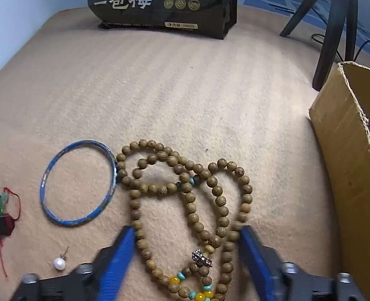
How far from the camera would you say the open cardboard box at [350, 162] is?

0.088 metres

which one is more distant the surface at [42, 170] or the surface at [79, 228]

the surface at [42, 170]

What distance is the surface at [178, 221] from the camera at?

0.114 metres

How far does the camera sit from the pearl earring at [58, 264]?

0.095 metres

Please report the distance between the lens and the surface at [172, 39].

0.229 metres

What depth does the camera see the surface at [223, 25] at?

0.215 metres

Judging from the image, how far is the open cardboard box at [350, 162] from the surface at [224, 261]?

0.096 metres

